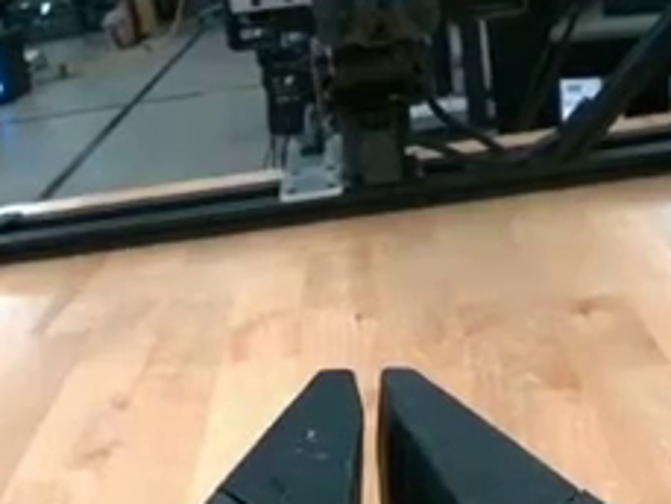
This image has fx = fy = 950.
Point x=165, y=147 — depth? Reply in plain English. -> Point x=165, y=147 is at a depth of 355.3 cm.
Point x=411, y=186 — depth? Reply in plain English. -> Point x=411, y=186 is at a depth of 74.8 cm.
Point x=106, y=133 — depth? Reply in plain English. -> Point x=106, y=133 is at a depth of 387.7 cm.
Point x=540, y=247 — depth? Reply in plain English. -> Point x=540, y=247 is at a depth of 63.3 cm.
Point x=77, y=112 — depth? Reply in plain English. -> Point x=77, y=112 is at a depth of 444.0 cm.
Point x=467, y=479 — depth? Reply in plain English. -> Point x=467, y=479 is at a depth of 7.8 cm.
Depth of point x=230, y=19 from the viewer? Reply in plain English. -> From where the picture was taken, point x=230, y=19 is about 55.6 cm away.
